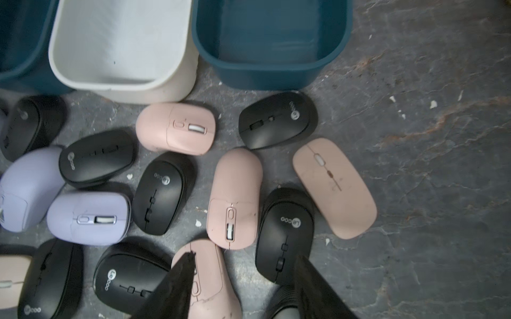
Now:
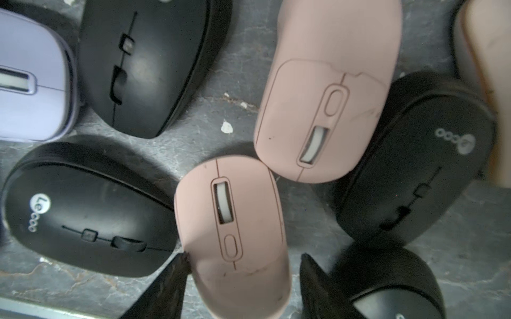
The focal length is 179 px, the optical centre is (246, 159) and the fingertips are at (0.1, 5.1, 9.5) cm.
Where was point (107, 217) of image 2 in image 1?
[140, 279]
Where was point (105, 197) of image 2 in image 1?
[139, 268]
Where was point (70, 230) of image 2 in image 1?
[123, 287]
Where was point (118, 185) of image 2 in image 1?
[145, 261]
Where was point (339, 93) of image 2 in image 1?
[232, 210]
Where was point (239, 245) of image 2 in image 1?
[199, 286]
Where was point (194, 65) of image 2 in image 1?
[178, 202]
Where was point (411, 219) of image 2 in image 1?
[287, 263]
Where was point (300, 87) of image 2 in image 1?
[217, 209]
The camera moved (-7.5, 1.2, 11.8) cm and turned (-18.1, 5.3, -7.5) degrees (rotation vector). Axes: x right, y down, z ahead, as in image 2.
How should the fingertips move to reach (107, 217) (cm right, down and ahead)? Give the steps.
Same point in image 1: (140, 279)
Lens distortion: small, but non-square pixels can throw off triangulation
Depth by eye: about 9.7 cm
Right of the camera: about -7.5 cm
Down from the camera: about 2.9 cm
Offset = (right, down, depth) - fingertips = (-7.5, 2.9, 9.7) - (0.1, 5.1, 9.5) = (-7.6, -2.2, 0.2) cm
Between the fingers? no
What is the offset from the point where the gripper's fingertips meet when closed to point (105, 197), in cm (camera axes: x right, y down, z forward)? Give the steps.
Same point in image 1: (139, 268)
Lens distortion: small
Without the rotation = (139, 268) rotated by (18.1, -5.3, 7.5) degrees = (120, 191)
Shift in x = 120 - 105 = 15 px
Pixels from centre = 120 - 246 = -126 px
Depth = (focal length * move right - pixels from centre * move ahead) / shift = (179 * (-7.5) - (-126) * 11.8) / 15 = (-1342.5 - (-1486.8)) / 15 = 144.3 / 15 = 9.6 cm
Right of the camera = (x - centre x) * depth / focal length = (105 - 246) * 9.6 / 179 = -7.6 cm
Down from the camera = (y - centre y) * depth / focal length = (197 - 159) * 9.6 / 179 = 2.0 cm
Offset = (right, down, depth) - fingertips = (-7.6, 2.0, 9.6) - (0.1, 5.1, 9.5) = (-7.7, -3.1, 0.1) cm
Between the fingers? no
